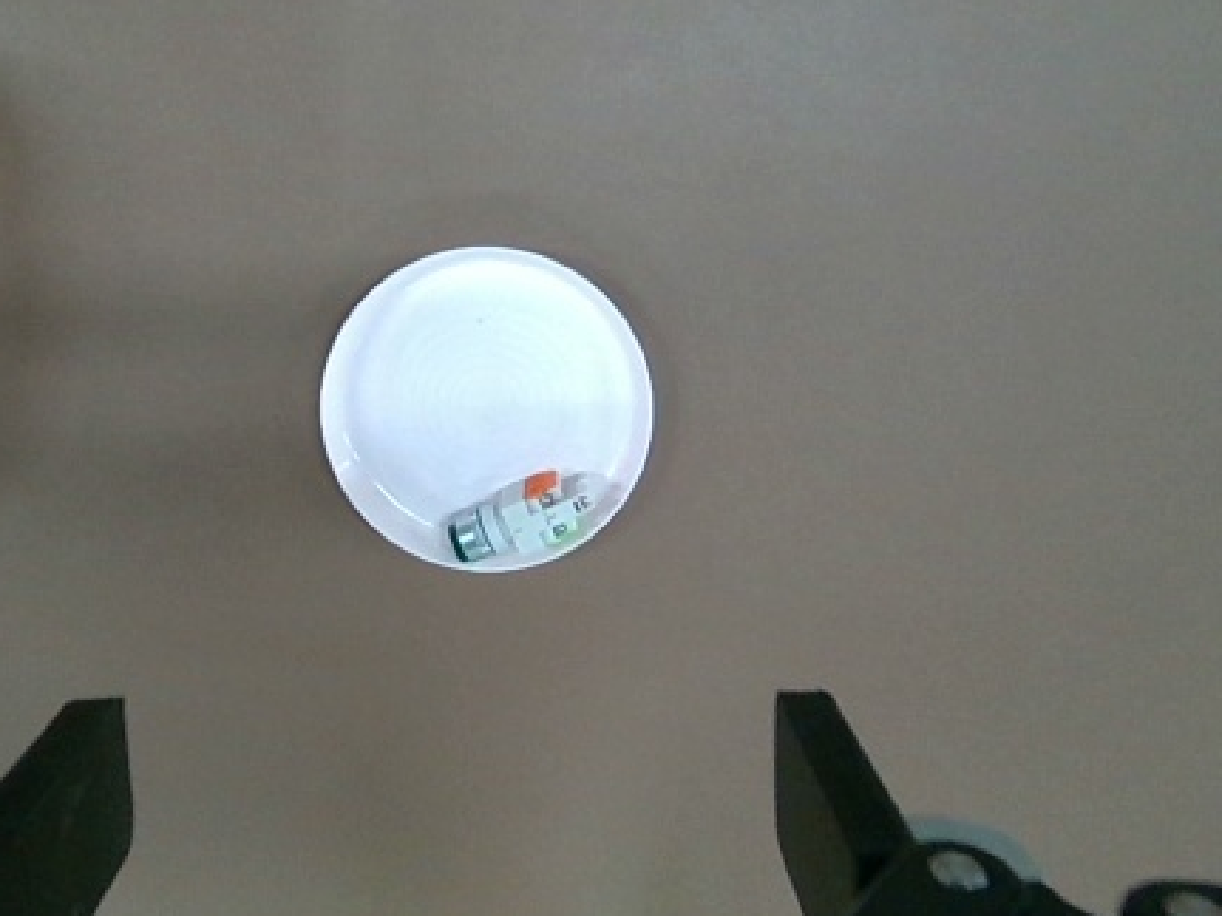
> What's the pink plate at 477,370's width? (in m) Just the number.
0.185
